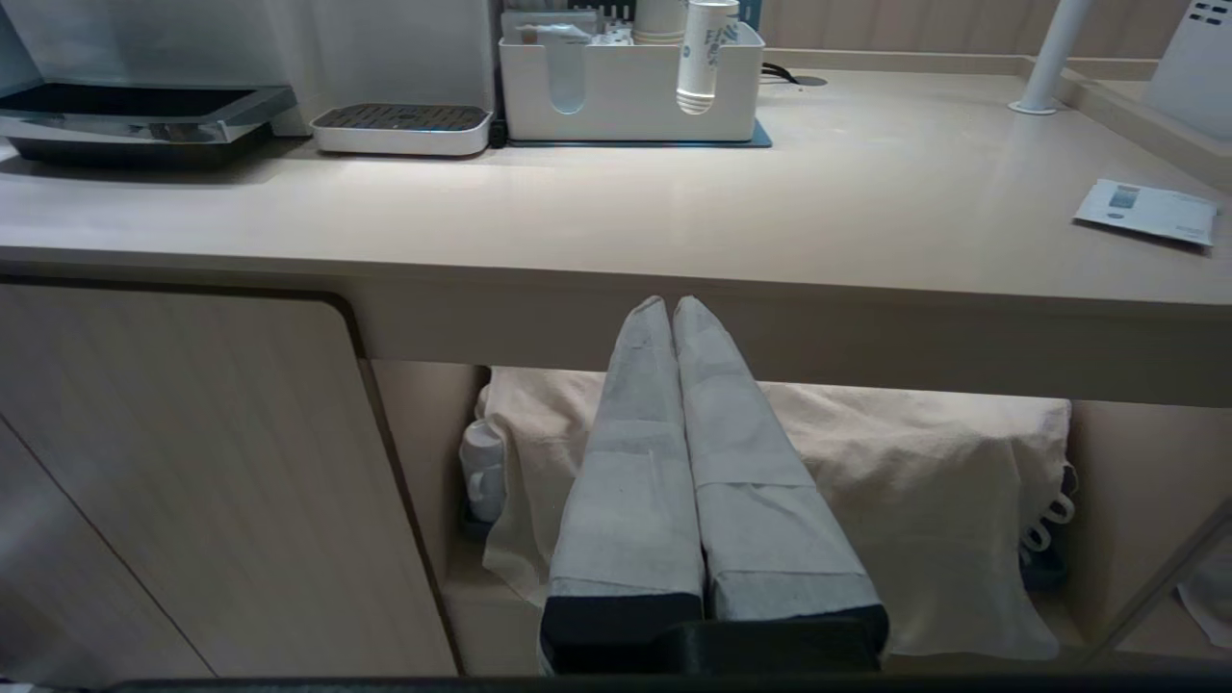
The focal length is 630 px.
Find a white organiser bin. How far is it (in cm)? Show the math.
Position in the image: (618, 89)
Edges: (504, 99), (759, 80)
Span in pixels = √((759 − 504)² + (99 − 80)²) = 256 px
Real span ≈ 27.8 cm
Depth = focal length × real span ÷ span in pixels = 630 × 27.8 ÷ 256 = 68.4 cm
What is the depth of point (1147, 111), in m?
0.747
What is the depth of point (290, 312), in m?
0.523
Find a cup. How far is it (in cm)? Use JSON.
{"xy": [712, 27], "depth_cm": 65.2}
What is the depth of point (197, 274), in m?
0.525
